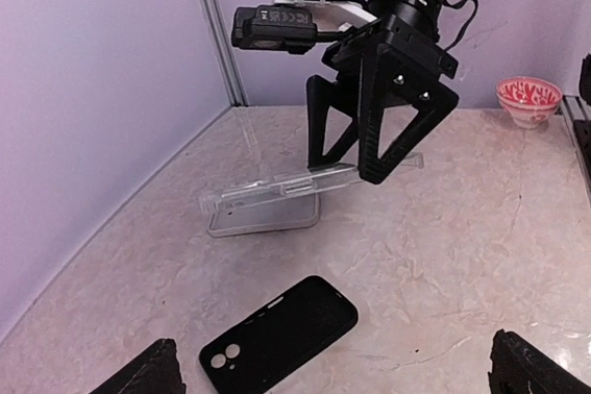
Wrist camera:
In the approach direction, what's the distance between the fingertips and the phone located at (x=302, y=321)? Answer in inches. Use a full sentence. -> Only counting the approach direction, the phone located at (x=302, y=321) is forward of the fingertip plane by 7.1 in.
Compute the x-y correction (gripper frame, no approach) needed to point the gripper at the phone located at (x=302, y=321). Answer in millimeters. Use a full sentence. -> Aligning the claw with the phone located at (x=302, y=321) in the gripper frame takes 27 mm to the left and 184 mm down.
